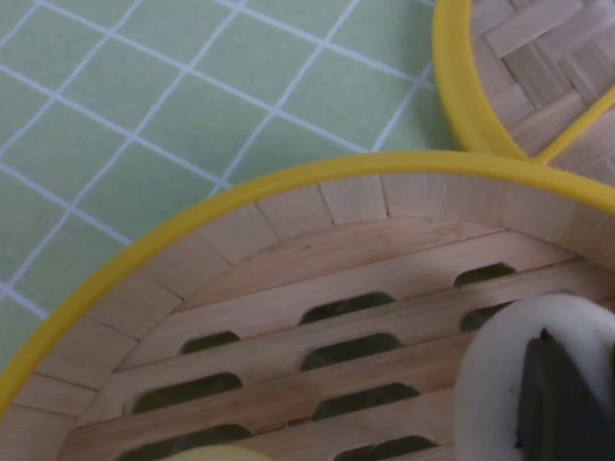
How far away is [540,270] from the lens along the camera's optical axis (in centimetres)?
16.0

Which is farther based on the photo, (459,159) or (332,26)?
(332,26)

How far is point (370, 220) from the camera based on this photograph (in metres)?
0.177

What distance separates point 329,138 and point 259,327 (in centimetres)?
9.6

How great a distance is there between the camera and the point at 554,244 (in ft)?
0.528

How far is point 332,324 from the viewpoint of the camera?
0.167 meters

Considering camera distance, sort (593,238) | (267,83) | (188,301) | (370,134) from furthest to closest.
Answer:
(267,83) → (370,134) → (188,301) → (593,238)

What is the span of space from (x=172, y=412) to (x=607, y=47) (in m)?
0.180

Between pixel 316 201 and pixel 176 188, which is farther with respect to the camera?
pixel 176 188

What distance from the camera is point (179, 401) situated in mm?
169

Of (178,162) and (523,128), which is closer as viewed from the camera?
(523,128)

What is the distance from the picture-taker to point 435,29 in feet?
0.727

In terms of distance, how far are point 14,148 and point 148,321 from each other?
148 millimetres

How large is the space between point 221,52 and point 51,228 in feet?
0.351

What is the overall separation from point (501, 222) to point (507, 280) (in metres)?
0.017

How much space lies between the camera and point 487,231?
167mm

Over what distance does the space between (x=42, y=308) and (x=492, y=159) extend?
0.182 meters

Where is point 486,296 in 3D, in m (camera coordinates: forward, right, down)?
(0.162, 0.051, 0.019)

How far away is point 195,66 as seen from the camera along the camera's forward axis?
0.898 feet

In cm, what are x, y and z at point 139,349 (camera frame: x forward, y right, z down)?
(17.5, -4.9, 3.5)

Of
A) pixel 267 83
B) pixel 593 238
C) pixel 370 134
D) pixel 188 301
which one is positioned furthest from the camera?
pixel 267 83

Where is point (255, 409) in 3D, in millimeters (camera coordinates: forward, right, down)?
(163, -14, 50)

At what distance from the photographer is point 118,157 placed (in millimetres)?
262
